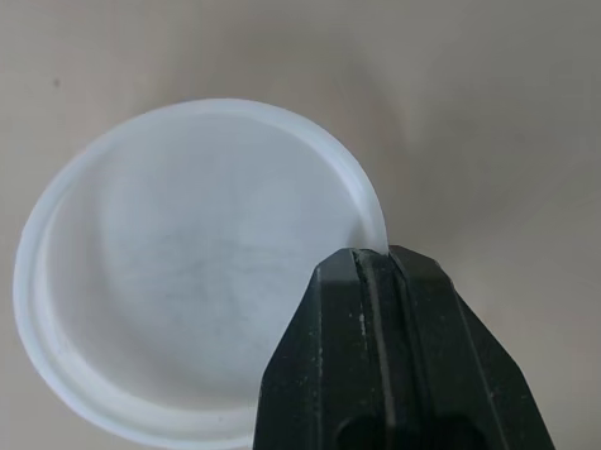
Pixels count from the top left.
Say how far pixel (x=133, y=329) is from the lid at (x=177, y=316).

0.9 centimetres

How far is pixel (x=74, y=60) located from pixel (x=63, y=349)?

6.2 centimetres

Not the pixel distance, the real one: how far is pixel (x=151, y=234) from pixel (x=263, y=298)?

2.7 centimetres

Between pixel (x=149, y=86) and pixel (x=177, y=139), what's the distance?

2.3 centimetres

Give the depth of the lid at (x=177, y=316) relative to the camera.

10.6 centimetres

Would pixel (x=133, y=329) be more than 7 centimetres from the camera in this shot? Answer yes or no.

yes

